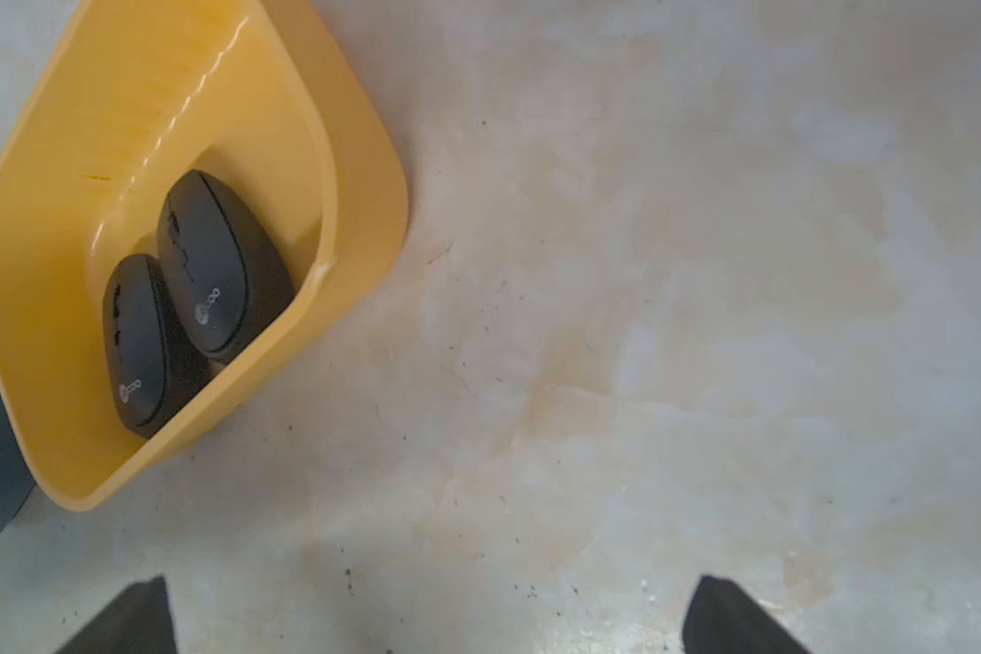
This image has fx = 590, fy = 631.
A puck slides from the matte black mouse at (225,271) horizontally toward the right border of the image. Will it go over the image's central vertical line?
Yes.

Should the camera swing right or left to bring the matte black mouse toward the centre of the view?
Left.

